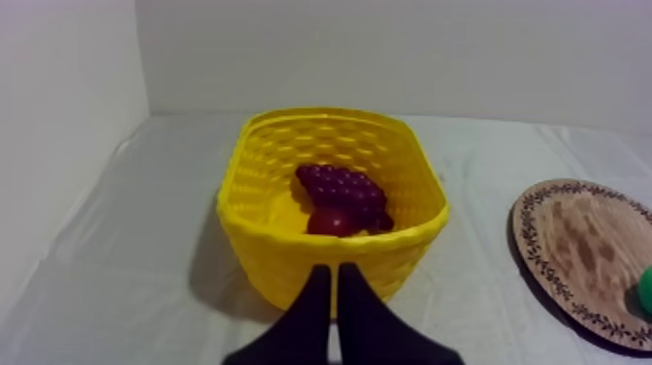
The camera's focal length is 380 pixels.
From the surface at (496, 78), how far is the surface at (444, 154)? [millimeters] Reply in plain English.

The straight-line distance between the surface at (496, 78) and the surface at (444, 154) is 217mm.

From the surface at (529, 258), how far is the surface at (147, 112)? [millimeters] Reply in plain English.

The straight-line distance between the surface at (529, 258) and the surface at (147, 112) is 689mm.

From the surface at (561, 229), how far is the surface at (87, 304)? [millimeters] Reply in plain English.

The straight-line distance between the surface at (561, 229) and the surface at (87, 304) is 543mm.

From the camera's point of view, which is nearer: the surface at (103, 85) or the surface at (496, 78)? Reply in plain English.

Comparing how far the surface at (103, 85) and the surface at (496, 78) are from the camera, the nearer is the surface at (103, 85).

What depth would a depth sensor at the camera report for the surface at (147, 112)? [millimeters] Reply in plain English.

From where the picture was taken, the surface at (147, 112) is about 673mm away.

Tell me if the surface at (444, 154) is beyond 300mm from the camera. True or false?

True

